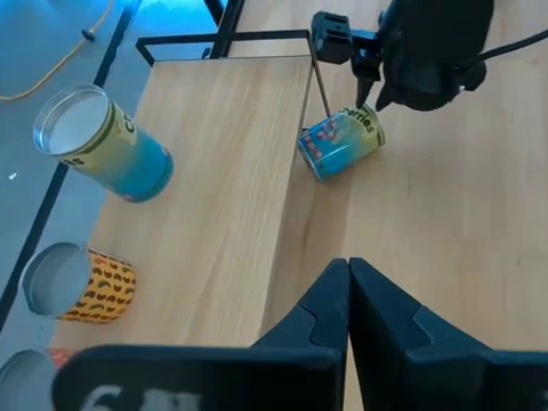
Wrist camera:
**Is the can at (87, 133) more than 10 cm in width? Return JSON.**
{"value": false}

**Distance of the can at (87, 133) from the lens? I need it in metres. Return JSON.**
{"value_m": 0.290}

